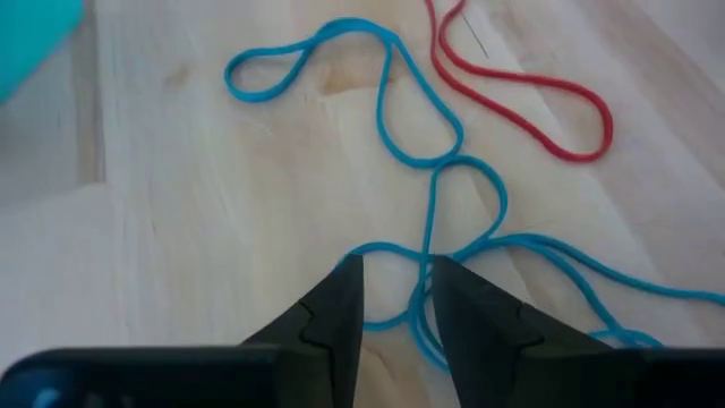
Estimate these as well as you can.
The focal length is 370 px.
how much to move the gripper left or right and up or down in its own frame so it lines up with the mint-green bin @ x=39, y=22 left: 0.147 m; up: 0.076 m
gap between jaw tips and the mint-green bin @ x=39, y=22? 0.181 m
